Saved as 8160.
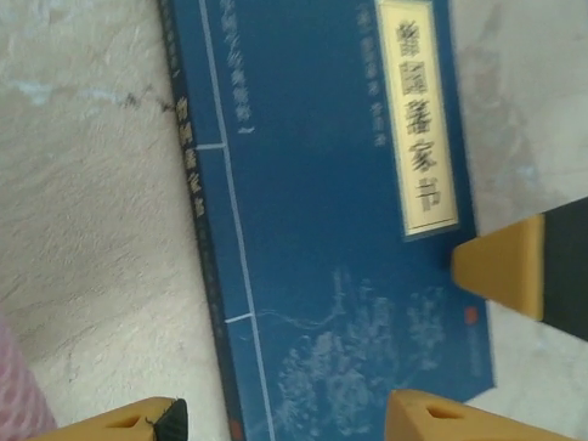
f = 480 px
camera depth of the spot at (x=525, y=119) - 29.3 cm.
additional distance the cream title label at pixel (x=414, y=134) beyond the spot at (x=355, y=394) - 2.8 cm.
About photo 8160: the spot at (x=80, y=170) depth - 11.7 cm.
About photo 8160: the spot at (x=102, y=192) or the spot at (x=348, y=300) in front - The spot at (x=102, y=192).
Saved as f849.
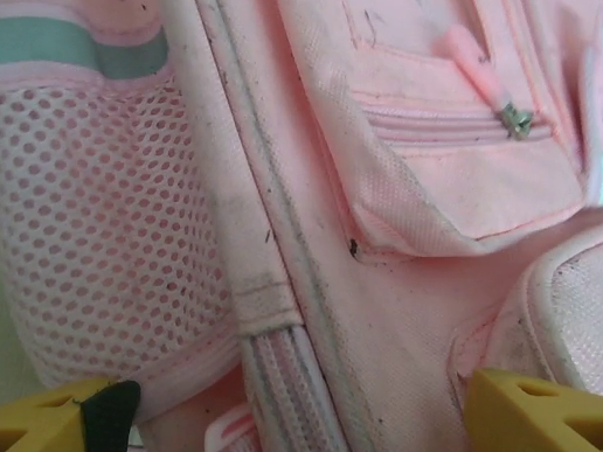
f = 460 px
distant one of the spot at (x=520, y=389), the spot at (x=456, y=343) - The spot at (x=456, y=343).
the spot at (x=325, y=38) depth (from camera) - 9.8 cm.
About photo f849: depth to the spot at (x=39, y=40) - 9.1 cm.
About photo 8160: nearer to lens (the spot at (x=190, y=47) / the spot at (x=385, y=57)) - The spot at (x=190, y=47).
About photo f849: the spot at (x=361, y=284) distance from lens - 9.8 cm.
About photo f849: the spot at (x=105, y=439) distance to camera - 8.4 cm.
